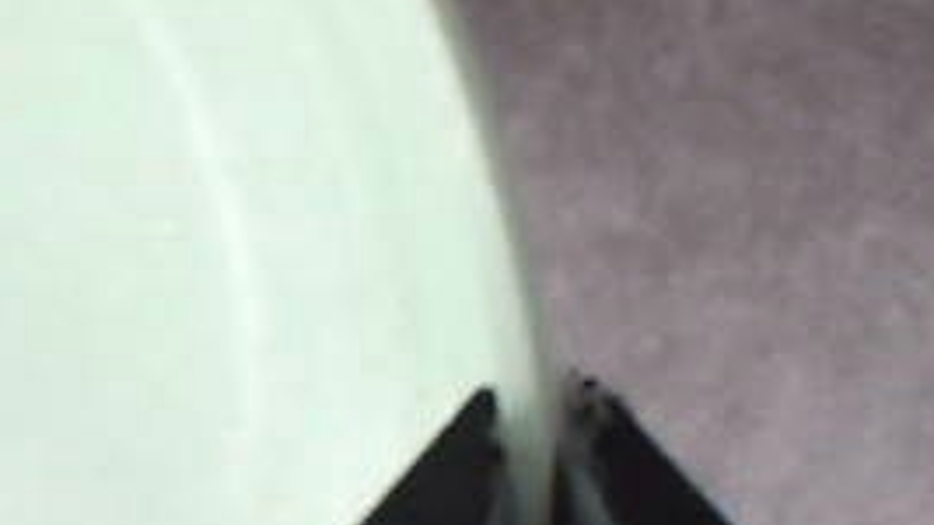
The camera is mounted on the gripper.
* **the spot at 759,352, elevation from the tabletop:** 0.0 cm.
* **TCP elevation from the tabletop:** 16.5 cm.
